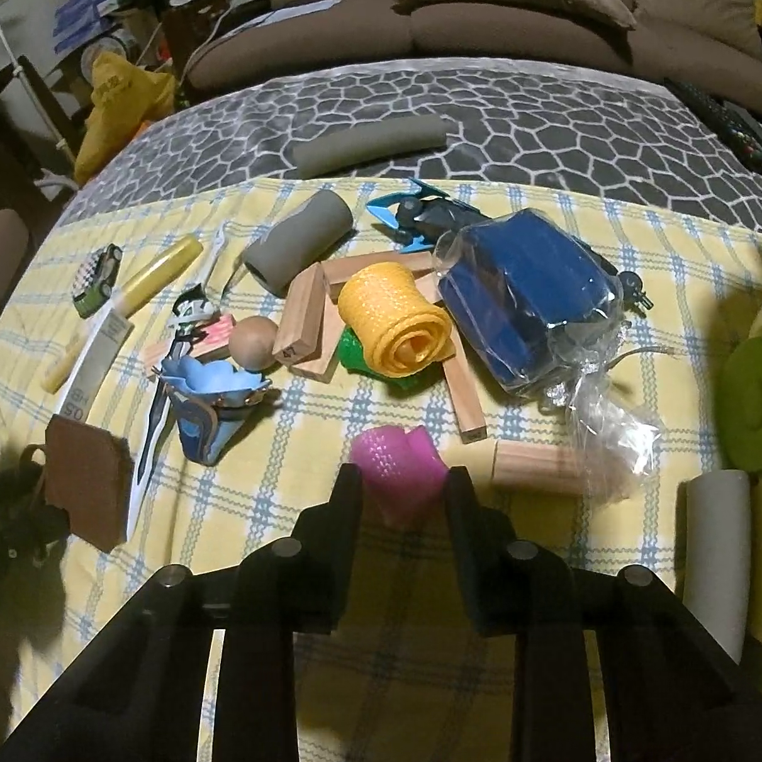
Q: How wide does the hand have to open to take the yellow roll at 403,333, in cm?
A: 2.4
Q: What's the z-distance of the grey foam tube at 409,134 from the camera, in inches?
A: 8.5
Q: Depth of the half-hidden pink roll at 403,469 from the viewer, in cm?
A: 12.0
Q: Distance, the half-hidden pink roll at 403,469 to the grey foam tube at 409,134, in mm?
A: 207
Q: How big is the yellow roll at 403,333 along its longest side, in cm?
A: 3.8
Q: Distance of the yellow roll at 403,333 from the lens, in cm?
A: 11.4
